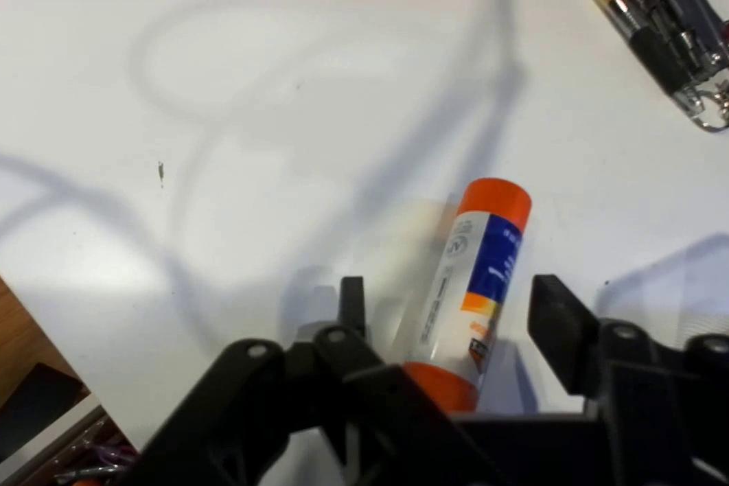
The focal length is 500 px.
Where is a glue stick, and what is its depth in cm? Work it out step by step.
Pixel: (445, 364)
Edge pixels: (432, 284), (501, 303)
Size in the image = sqrt((501 - 432)^2 + (303 - 284)^2) = 72 px
Actual size ≈ 2.5 cm
Distance from the camera = focal length * actual size / size in the image = 500 * 2.5 / 72 = 17.4 cm
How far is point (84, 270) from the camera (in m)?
0.182
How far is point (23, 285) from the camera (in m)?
0.177
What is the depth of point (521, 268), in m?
0.213
